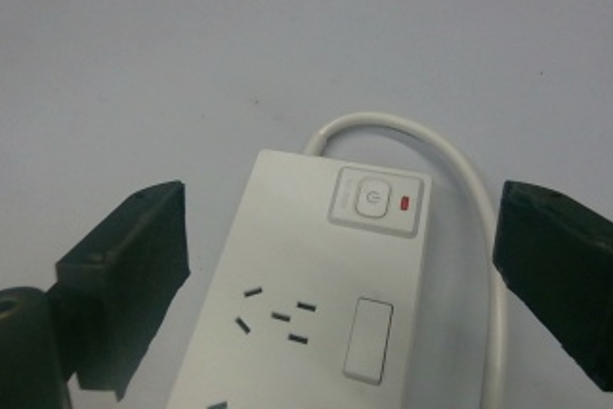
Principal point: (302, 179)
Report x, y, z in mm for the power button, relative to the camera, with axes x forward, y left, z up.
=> (180, -30, -10)
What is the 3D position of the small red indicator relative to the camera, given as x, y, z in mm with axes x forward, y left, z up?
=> (178, -44, -10)
